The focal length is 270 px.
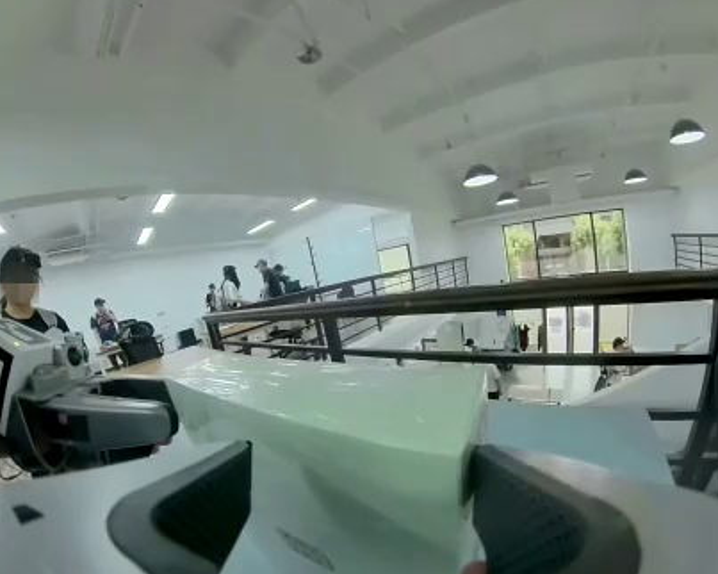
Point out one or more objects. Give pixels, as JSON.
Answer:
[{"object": "box", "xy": [357, 482]}]

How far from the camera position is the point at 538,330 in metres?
7.316

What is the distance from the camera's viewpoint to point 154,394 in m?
0.210

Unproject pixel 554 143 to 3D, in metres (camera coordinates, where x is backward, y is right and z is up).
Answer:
(-4.715, 4.174, 3.167)

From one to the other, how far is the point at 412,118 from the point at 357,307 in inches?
171.28

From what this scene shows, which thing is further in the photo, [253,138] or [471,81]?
[471,81]

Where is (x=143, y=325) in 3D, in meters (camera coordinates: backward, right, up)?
(-1.963, -1.902, -0.301)

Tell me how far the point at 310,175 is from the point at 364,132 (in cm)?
163.7

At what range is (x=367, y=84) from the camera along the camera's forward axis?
341.2 centimetres

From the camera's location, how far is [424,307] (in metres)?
0.900

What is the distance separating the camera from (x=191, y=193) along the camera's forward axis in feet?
7.243

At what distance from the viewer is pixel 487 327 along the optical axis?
805.4 cm

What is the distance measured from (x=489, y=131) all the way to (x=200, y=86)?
4.800 meters

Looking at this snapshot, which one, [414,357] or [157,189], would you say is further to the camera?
[157,189]

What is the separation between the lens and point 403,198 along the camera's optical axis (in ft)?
16.748

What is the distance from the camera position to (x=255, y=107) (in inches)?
104.68

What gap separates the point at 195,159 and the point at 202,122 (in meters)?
0.417

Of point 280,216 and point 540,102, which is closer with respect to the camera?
point 540,102
